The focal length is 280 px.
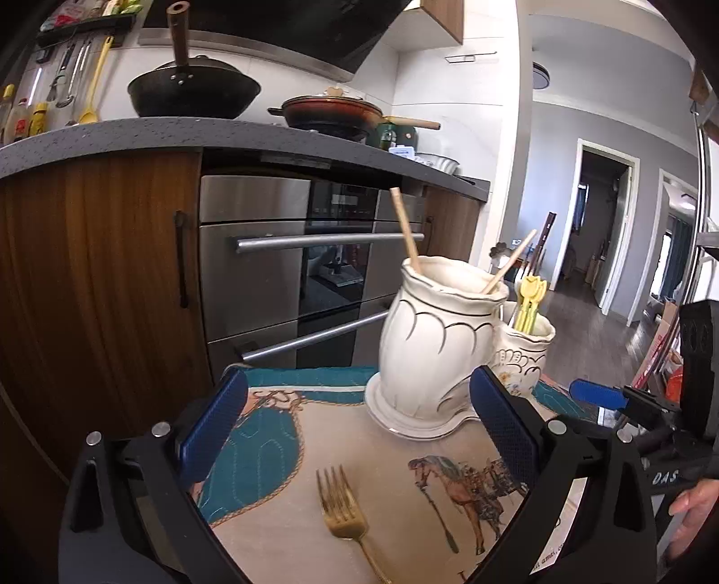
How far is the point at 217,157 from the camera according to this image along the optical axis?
39.2cm

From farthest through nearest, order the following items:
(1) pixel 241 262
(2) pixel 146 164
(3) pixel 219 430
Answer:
1. (1) pixel 241 262
2. (2) pixel 146 164
3. (3) pixel 219 430

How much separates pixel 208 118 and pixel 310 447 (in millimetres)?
414

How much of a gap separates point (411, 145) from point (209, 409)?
1.31 metres

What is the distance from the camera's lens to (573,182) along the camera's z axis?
7.961ft

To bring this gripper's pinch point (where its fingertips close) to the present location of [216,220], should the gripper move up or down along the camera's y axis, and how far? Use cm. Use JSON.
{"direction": "up", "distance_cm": 15.1}

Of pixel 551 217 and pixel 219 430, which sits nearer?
pixel 219 430

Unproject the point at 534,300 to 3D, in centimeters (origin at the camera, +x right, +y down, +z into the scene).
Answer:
(18.7, 0.6, 24.7)

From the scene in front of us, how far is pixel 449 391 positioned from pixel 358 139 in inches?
32.64

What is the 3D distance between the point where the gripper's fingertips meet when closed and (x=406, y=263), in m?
0.10

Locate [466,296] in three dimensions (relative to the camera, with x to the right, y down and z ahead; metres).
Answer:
(0.071, 0.001, 0.167)

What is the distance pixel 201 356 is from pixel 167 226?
0.24 metres

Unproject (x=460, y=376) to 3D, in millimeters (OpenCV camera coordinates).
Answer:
(76, 60, 186)

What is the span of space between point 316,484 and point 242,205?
404 millimetres

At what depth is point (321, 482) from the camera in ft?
0.58

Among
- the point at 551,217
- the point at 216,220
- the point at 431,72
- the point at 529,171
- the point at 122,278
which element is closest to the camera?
the point at 122,278

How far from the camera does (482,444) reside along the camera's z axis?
0.742 ft

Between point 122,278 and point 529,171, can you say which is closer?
point 122,278

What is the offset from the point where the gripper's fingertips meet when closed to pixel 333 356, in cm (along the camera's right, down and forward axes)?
(-5.9, 12.9, 58.9)

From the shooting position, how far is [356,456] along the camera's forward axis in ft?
0.68

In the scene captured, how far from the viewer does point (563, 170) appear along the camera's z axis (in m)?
2.48

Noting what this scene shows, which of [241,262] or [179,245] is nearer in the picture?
[179,245]

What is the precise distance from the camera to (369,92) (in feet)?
3.59

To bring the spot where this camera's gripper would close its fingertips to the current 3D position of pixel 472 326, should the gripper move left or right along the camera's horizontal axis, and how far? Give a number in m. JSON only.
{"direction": "right", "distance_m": 0.080}

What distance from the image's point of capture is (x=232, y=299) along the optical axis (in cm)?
46.0

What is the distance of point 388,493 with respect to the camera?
0.575ft

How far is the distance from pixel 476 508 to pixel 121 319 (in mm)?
507
